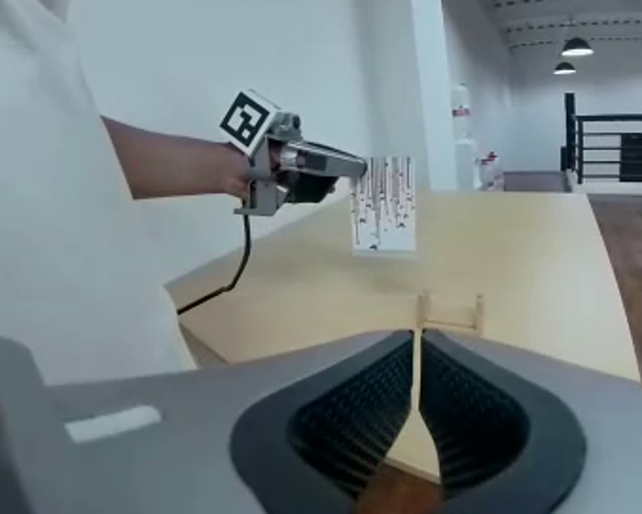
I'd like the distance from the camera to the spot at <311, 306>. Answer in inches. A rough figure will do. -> 22 in, roughly.
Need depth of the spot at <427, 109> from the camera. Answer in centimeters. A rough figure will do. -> I'd estimate 129 cm.
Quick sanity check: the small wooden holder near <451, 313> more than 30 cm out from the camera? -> Yes
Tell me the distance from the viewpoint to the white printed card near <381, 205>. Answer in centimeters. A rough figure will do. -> About 38 cm.
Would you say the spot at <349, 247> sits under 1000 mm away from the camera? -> Yes
